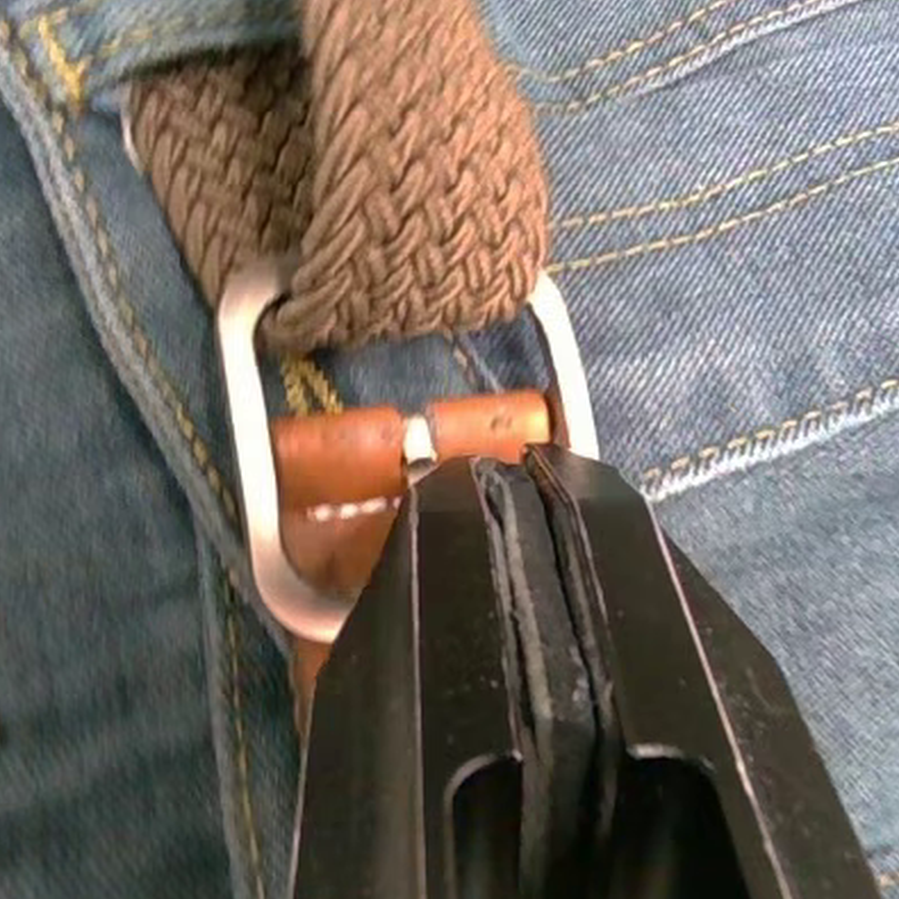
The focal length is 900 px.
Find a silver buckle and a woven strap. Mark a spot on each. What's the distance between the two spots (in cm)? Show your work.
Silver buckle: pixel (310, 615), depth ≈ 9.7 cm
Woven strap: pixel (376, 160), depth ≈ 9.5 cm
Difference across the image ≈ 4.9 cm
Depth difference = 9.7 - 9.5 = 0.2 cm
Straight-line distance = sqrt(difference across the image^2 + depth difference^2) = sqrt(4.9^2 + 0.2^2) = 4.9 cm
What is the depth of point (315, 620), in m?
0.097
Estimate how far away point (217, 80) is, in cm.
11.2
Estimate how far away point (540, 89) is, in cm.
14.4
